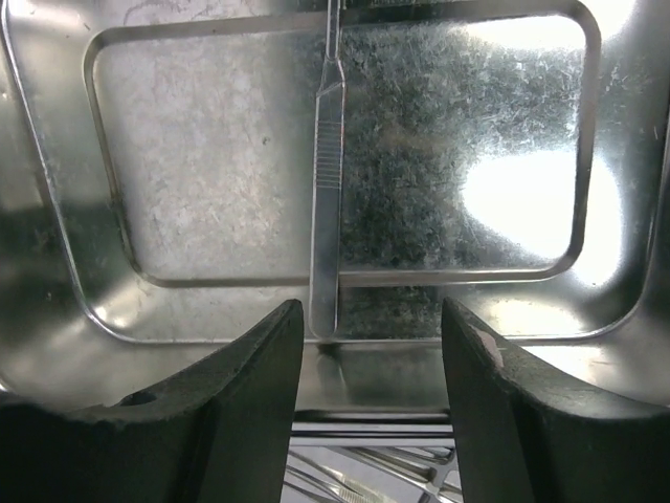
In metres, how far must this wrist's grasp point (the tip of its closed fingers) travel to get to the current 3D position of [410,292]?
0.03

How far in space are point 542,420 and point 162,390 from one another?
0.203 ft

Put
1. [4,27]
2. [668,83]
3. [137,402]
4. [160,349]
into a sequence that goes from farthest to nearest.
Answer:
1. [160,349]
2. [4,27]
3. [668,83]
4. [137,402]

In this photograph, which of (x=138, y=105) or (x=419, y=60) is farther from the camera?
(x=138, y=105)

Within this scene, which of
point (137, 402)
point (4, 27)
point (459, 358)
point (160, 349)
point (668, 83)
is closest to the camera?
point (137, 402)

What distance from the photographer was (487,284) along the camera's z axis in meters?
0.17

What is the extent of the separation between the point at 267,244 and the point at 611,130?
0.13 m

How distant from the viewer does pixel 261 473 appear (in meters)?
0.09

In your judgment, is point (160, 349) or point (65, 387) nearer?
point (65, 387)

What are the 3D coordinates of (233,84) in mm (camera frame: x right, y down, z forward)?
(-35, -58, 161)

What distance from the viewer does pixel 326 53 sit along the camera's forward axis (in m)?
0.15

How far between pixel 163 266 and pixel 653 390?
7.16 inches

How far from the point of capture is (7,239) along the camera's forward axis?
17.0 centimetres

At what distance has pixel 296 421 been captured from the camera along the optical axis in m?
0.15

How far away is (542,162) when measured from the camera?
0.498 ft

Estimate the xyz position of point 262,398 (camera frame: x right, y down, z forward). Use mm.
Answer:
(-15, 30, 94)

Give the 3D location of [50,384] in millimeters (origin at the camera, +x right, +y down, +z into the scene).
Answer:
(-101, 47, 169)

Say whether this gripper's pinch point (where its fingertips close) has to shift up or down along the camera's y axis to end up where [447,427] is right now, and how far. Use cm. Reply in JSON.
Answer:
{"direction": "down", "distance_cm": 3.6}

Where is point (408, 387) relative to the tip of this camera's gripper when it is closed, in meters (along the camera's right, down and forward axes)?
(0.014, 0.029, 0.010)

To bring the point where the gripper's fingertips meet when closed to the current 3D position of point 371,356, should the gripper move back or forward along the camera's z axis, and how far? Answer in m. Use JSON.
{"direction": "forward", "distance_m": 0.029}

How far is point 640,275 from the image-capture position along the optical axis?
0.521 ft

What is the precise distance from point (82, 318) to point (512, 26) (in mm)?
198

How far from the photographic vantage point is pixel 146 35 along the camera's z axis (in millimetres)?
161

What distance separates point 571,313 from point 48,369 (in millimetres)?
196

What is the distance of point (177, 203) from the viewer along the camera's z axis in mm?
178

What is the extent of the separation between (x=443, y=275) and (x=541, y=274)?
0.04 meters
